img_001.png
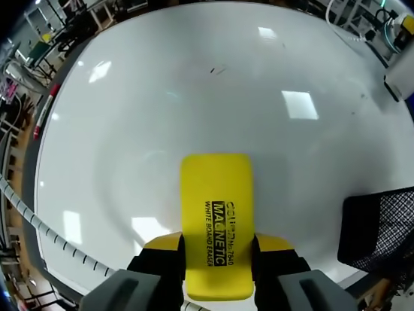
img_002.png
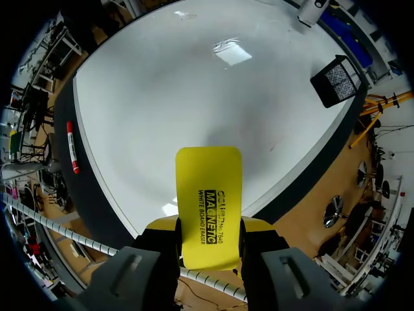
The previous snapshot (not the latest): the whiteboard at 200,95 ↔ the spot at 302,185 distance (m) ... 0.13
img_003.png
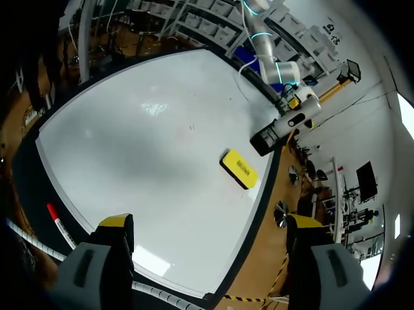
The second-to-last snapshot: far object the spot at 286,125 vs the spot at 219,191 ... spot at 286,125
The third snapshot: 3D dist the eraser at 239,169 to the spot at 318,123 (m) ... 2.59
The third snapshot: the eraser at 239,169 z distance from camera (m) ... 0.34
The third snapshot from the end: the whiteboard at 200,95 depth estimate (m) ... 0.16
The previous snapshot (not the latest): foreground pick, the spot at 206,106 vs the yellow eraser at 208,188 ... yellow eraser at 208,188
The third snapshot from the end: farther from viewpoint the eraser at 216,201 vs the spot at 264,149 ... spot at 264,149
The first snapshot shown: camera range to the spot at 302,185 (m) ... 0.12
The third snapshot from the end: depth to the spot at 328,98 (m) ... 0.15
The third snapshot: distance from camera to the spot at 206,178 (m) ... 0.31
